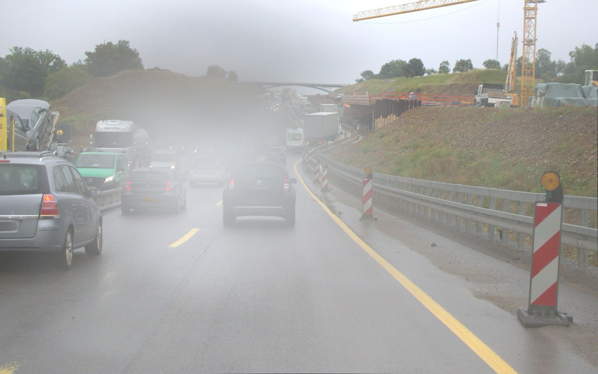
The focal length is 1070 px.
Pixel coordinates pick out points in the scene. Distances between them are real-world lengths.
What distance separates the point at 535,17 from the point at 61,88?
259 inches

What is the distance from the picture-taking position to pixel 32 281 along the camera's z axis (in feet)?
45.6

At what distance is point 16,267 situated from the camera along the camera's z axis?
45.9ft

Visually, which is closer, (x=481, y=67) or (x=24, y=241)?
(x=481, y=67)

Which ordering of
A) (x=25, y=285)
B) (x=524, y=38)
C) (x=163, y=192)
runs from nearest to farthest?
(x=524, y=38)
(x=25, y=285)
(x=163, y=192)

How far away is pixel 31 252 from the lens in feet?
46.1

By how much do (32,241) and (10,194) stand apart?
71 centimetres

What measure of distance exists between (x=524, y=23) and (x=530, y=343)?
3.12m

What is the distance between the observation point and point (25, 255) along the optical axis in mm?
13995

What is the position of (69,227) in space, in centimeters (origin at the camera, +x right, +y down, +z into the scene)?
(-300, 58, 1410)

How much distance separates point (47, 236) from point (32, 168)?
0.92 meters

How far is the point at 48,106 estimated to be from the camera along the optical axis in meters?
14.2

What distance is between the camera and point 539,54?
10.5m

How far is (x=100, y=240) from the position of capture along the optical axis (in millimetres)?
17281

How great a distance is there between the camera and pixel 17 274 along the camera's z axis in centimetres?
1424

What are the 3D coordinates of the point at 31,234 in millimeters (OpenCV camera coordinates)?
(-3491, 666, 14019)

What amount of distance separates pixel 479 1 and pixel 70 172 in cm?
617

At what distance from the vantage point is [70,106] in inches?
555

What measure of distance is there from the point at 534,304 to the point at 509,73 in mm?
2280

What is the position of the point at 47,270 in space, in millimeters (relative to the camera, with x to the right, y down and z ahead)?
(-3296, 1149, 14080)

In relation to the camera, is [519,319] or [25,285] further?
[25,285]

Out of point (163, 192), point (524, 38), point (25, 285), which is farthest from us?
point (163, 192)

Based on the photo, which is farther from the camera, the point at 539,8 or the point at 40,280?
the point at 40,280
